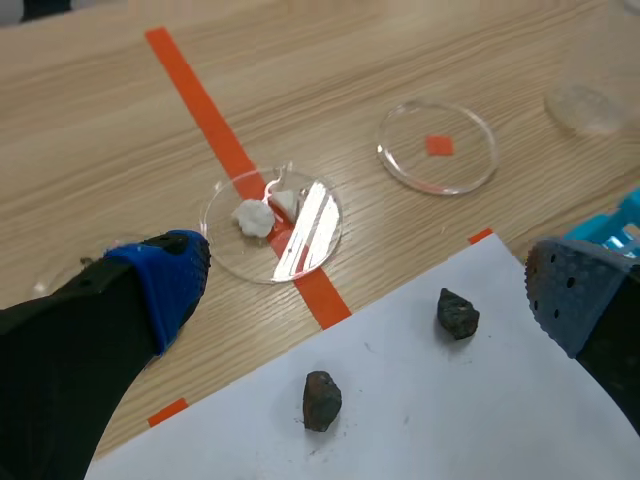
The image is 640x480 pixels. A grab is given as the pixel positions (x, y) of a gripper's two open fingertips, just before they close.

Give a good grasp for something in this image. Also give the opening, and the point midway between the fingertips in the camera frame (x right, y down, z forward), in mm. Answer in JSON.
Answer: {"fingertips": [[283, 400], [362, 402]], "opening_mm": 40, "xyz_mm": [0, 79, 202]}

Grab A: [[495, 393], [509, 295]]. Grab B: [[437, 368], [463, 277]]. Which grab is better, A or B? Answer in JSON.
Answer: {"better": "B", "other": "misses"}

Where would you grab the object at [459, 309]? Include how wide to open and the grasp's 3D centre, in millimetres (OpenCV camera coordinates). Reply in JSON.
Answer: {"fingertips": [[434, 350], [465, 293]], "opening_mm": 42, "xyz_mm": [74, 43, 228]}

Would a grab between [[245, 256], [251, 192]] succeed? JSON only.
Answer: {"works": true}

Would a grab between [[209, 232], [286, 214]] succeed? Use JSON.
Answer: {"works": false, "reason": "blocked"}

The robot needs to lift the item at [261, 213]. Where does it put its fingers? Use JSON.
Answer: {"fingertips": [[248, 190], [264, 260]]}

